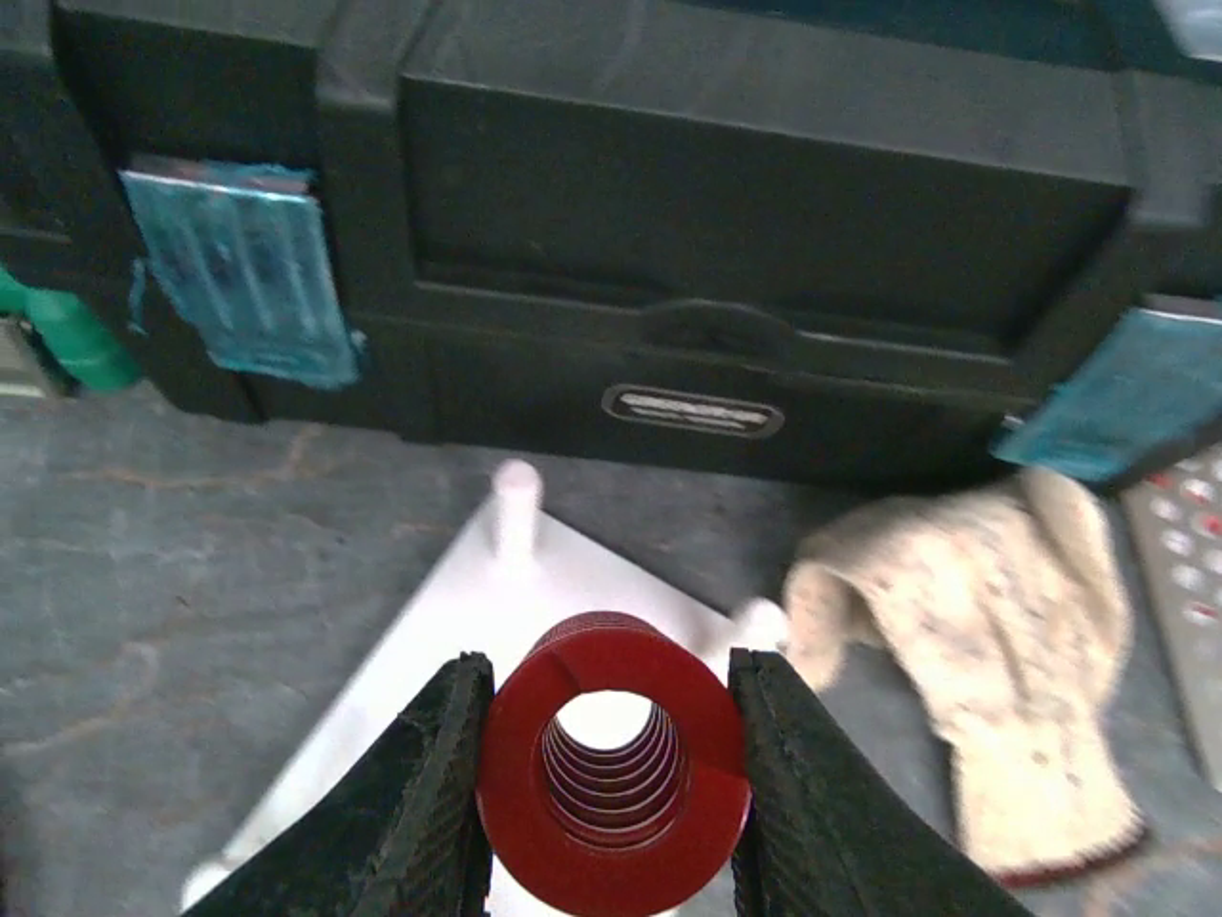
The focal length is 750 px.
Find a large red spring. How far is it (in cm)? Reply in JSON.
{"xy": [617, 831], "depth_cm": 8.5}
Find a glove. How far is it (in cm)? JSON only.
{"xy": [990, 591], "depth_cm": 24.3}
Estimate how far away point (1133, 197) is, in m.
0.170
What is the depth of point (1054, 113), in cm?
16.7
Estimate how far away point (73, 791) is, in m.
0.230
